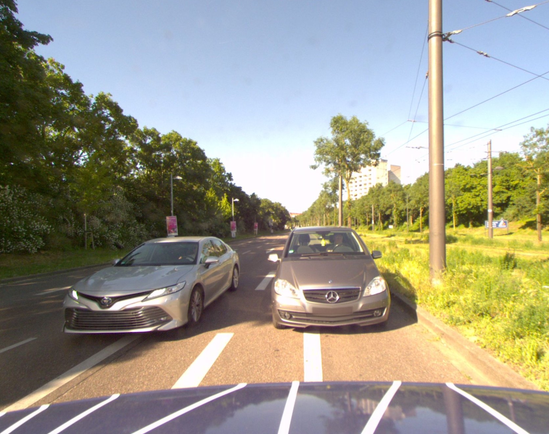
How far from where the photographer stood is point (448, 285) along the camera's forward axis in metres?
5.48

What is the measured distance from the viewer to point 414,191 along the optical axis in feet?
121

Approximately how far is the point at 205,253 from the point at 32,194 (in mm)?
18823

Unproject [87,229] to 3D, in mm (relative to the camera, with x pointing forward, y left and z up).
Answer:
(20348, 11941, -838)

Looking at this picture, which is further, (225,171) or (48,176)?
(225,171)

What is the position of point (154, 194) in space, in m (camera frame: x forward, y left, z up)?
(31.20, 11.89, 2.17)

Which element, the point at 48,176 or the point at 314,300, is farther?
the point at 48,176

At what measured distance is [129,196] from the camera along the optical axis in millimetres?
28374

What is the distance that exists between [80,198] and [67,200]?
259 centimetres

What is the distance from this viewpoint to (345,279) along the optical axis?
434 cm

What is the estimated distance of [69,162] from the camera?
21824 mm

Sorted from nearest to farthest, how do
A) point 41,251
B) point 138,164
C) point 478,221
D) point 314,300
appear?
point 314,300 → point 41,251 → point 138,164 → point 478,221

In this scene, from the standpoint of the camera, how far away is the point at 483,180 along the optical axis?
45615mm

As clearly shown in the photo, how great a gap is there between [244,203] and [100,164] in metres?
39.0

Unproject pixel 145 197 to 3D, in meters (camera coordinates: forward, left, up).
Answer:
(33.86, 13.82, 2.01)

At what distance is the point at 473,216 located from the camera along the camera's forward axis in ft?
168

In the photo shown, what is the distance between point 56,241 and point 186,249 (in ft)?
51.2

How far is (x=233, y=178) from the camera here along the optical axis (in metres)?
60.1

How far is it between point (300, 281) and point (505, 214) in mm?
51787

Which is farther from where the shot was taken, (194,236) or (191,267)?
(194,236)

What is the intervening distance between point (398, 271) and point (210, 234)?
35.8 m

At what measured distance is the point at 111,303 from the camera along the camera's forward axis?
13.8ft

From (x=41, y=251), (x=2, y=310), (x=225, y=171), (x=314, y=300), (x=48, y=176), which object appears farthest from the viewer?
(x=225, y=171)
